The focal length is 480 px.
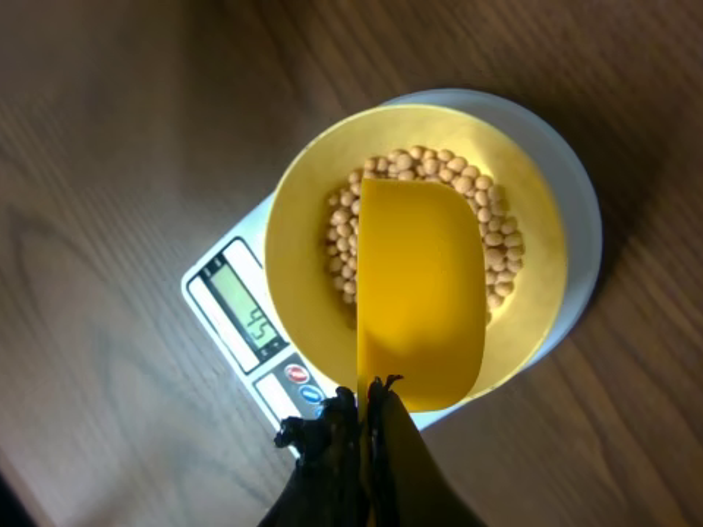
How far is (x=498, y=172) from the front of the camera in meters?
0.197

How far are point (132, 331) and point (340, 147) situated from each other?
217 millimetres

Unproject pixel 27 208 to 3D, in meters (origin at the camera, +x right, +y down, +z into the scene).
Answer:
(-0.234, -0.040, 0.338)

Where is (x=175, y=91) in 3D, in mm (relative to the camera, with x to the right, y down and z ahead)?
(-110, -107, 294)

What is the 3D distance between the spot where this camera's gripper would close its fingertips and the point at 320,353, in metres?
0.112

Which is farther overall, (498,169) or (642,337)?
(642,337)

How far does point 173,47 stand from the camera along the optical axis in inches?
11.44

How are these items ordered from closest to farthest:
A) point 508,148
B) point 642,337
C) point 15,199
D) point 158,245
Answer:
point 508,148 → point 642,337 → point 158,245 → point 15,199

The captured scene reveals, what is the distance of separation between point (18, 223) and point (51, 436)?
0.537 ft

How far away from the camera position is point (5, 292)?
35.4cm

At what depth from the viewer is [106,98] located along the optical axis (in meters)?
0.308

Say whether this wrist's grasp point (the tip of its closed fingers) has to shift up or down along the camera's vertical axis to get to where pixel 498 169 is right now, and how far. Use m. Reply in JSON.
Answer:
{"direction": "up", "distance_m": 0.073}

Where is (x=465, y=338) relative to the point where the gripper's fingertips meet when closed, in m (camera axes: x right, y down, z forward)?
(0.029, -0.015, 0.025)

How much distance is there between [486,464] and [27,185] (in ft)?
1.178

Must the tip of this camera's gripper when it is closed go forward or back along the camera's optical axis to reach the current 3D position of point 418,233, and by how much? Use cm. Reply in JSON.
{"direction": "forward", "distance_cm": 2.7}

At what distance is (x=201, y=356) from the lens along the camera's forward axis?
314 millimetres

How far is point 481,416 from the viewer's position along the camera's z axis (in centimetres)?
26.7

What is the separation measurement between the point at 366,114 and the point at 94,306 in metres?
0.257

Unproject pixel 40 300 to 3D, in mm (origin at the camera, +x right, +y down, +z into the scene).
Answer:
(-229, 27, 345)

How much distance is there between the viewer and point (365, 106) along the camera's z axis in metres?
0.263

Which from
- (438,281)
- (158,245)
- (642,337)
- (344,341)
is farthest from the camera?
(158,245)

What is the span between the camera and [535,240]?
19.1cm

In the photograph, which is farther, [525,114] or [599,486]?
[599,486]

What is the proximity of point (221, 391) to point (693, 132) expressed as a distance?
30.1 cm

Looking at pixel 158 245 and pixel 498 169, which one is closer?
pixel 498 169

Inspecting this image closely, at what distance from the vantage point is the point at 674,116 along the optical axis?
0.224 m

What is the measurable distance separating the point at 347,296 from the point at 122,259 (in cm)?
18.1
